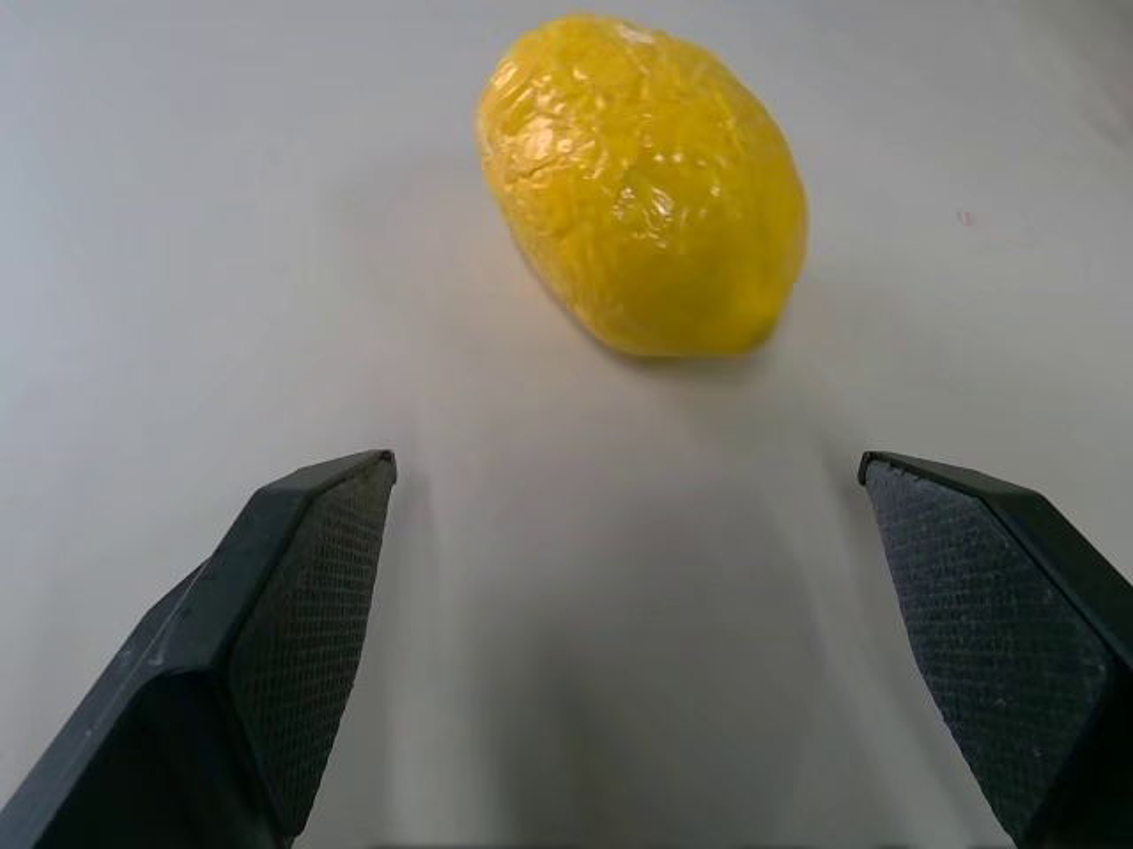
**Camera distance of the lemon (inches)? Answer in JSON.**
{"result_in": 4.2}

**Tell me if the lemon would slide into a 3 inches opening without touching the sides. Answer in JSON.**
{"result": true}

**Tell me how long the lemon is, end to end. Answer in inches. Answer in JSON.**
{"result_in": 2.6}

